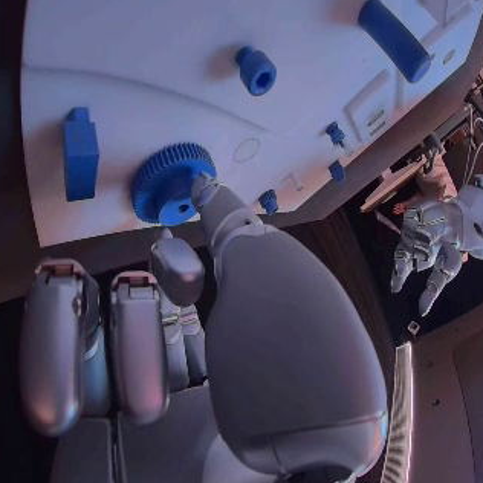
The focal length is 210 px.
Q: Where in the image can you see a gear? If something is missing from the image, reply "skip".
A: (171, 179)
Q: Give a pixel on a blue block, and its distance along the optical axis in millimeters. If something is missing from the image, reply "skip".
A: (81, 152), 60 mm
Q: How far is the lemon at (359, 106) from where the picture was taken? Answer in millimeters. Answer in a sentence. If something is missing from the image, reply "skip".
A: skip
